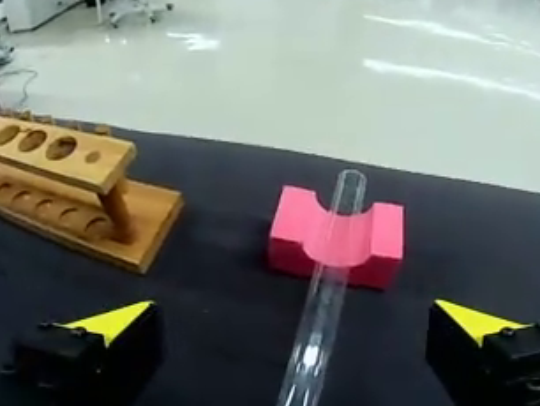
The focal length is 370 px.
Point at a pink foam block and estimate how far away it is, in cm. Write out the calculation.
Position in the image: (366, 246)
Endpoints: (273, 226), (403, 250)
Apparent size = sqrt((403 - 273)^2 + (250 - 226)^2) = 132 px
True size: about 7.8 cm
Distance = focal length * true size / apparent size = 370 * 7.8 / 132 = 21.9 cm
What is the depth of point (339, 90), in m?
2.019
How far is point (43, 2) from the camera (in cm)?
271.4
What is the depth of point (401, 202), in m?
0.291
